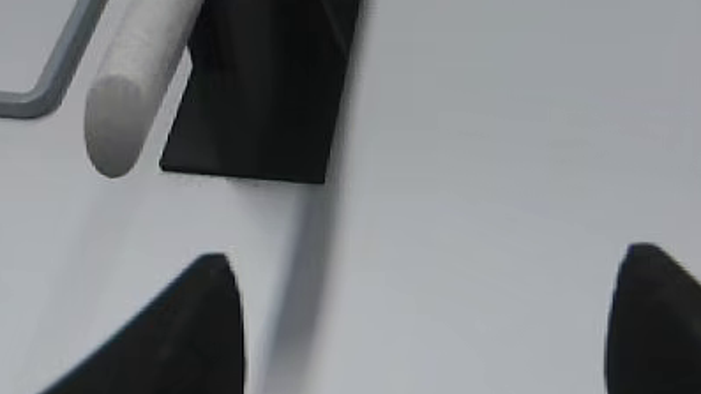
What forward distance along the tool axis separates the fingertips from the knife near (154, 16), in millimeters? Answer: 167
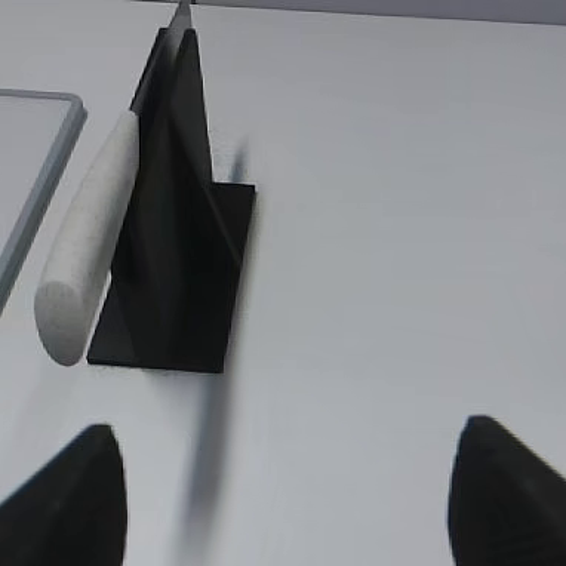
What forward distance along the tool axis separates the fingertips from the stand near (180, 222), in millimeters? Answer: 293
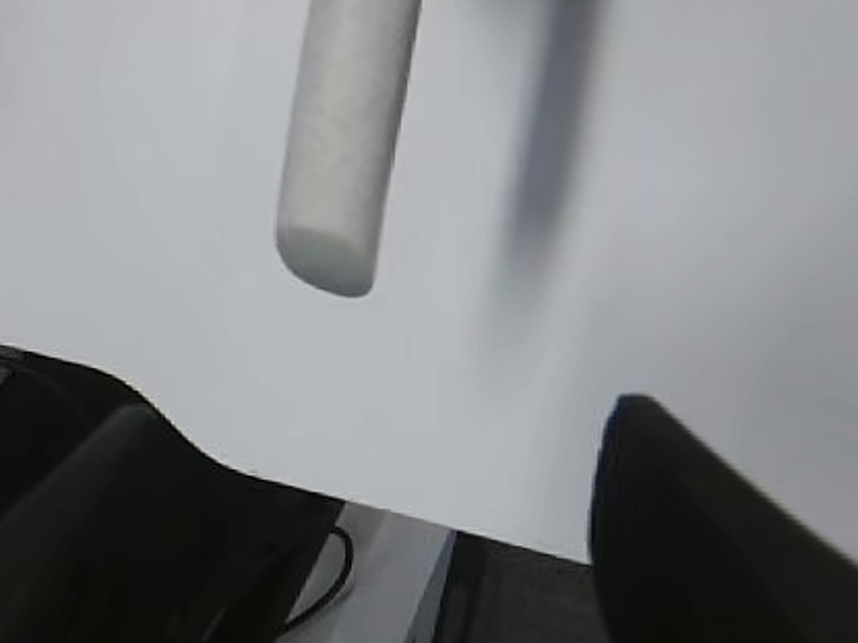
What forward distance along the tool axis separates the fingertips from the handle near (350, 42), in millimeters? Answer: 78
